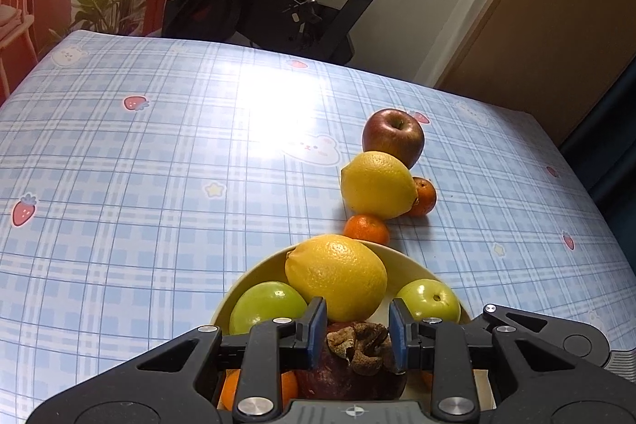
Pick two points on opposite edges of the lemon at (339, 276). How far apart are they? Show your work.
Actual size ≈ 6.1 cm
Endpoints: (298, 244), (377, 306)
Apparent size = √((377 - 298)² + (306 - 244)²) = 100 px
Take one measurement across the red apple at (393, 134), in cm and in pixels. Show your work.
Actual size ≈ 5.9 cm
Endpoints: (365, 123), (423, 146)
Apparent size = √((423 - 365)² + (146 - 123)²) = 62 px
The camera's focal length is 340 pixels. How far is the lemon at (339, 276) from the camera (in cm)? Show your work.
Distance = focal length · actual size / apparent size = 340 · 6.1 / 100 = 20.7 cm
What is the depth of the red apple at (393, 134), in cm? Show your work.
Distance = focal length · actual size / apparent size = 340 · 5.9 / 62 = 32.4 cm
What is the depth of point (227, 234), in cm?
24.0
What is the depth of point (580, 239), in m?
0.426
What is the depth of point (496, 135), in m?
0.502
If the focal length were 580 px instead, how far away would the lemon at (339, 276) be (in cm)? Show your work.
Distance = focal length · actual size / apparent size = 580 · 6.1 / 100 = 35.4 cm
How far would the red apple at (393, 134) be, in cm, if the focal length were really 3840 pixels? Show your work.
Distance = focal length · actual size / apparent size = 3840 · 5.9 / 62 = 365.4 cm
